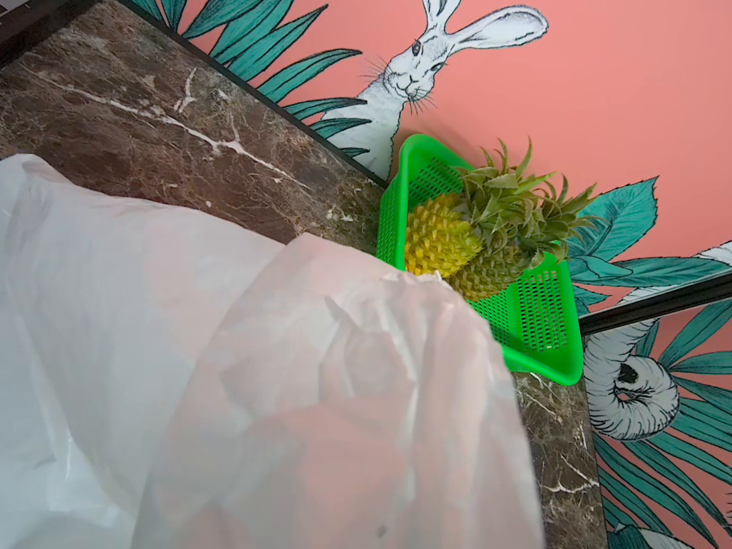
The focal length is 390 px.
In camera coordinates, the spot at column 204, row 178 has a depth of 42.6 cm.
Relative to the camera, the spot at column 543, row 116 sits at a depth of 52.4 cm.
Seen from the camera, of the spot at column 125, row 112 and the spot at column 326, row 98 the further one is the spot at column 326, row 98.
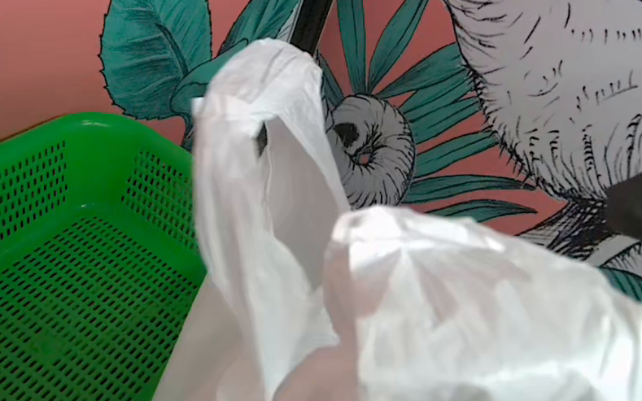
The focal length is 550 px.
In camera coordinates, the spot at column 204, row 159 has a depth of 18.5 cm.
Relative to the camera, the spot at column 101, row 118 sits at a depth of 57.0 cm.
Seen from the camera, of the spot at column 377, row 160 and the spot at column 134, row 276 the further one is the spot at column 377, row 160.
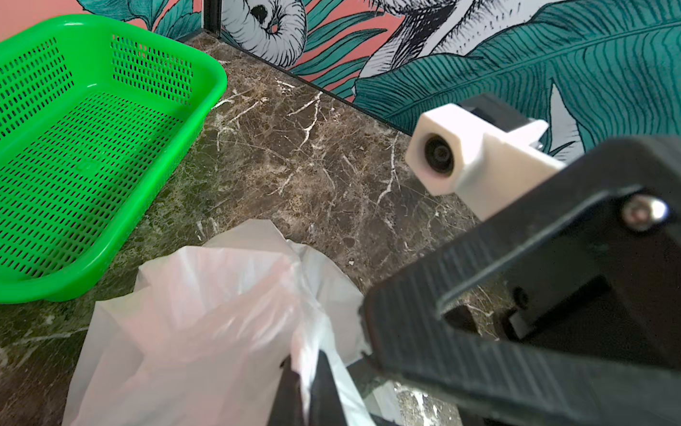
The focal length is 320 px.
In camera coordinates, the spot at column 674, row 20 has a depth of 49.4 cm.
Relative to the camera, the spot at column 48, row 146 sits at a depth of 38.6 cm.
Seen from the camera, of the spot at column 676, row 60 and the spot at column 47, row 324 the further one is the spot at column 676, row 60.
